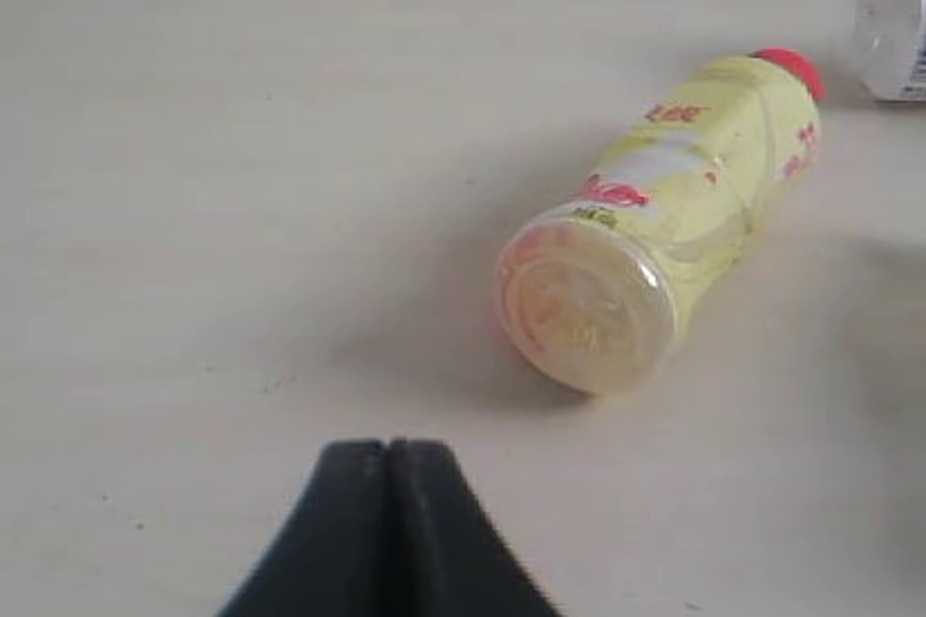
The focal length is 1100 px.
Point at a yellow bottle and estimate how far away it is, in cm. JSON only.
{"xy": [605, 273], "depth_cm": 32.5}
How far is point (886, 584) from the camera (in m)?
0.313
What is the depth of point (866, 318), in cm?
41.0
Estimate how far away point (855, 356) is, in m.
0.393
